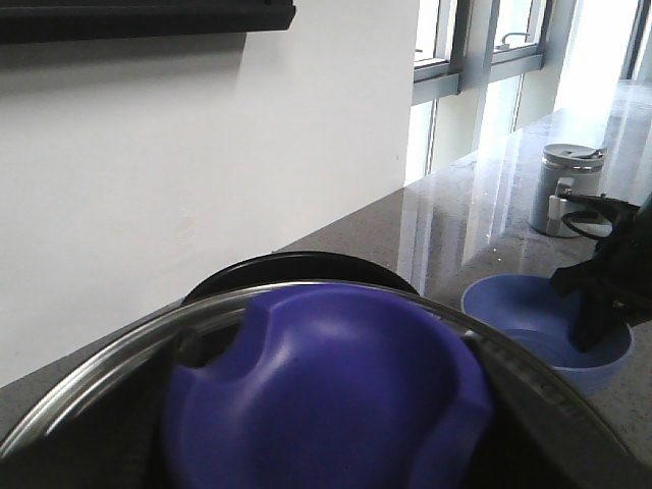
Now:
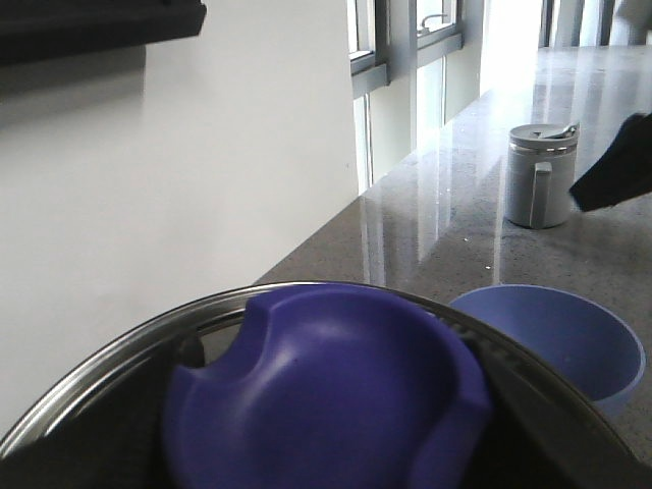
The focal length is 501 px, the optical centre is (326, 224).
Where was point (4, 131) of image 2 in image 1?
[141, 82]
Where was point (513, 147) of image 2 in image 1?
[545, 161]
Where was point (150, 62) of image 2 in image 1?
[248, 44]
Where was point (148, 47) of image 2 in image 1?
[248, 33]
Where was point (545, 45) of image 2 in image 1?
[627, 78]
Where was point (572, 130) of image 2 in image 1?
[599, 154]
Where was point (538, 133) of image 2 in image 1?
[569, 152]
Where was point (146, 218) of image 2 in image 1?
[225, 165]
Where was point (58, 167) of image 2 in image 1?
[172, 114]
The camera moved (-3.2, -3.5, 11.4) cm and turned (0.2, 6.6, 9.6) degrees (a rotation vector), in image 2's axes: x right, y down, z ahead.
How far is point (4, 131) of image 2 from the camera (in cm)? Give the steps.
In image 1: (141, 82)
Lens distortion: small
With the camera's turn undone = (141, 82) rotated by (-0.2, -6.6, -9.6) degrees = (50, 116)
Shift in x = 50 - 4 = 46 px
Pixels from centre = 50 - 326 = -276 px
Depth = (focal length × move right - pixels from centre × move ahead) / shift = (501 × (-3.2) - (-276) × 11.4) / 46 = (-1603.2 - (-3146.4)) / 46 = 1543.2 / 46 = 33.5 cm
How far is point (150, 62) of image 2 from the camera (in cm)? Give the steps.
In image 1: (248, 44)
Lens distortion: small
With the camera's turn undone = (248, 44) rotated by (-0.2, -6.6, -9.6) degrees = (158, 62)
Shift in x = 158 - 150 = 8 px, too small to triangulate
Depth ≈ 43.5 cm
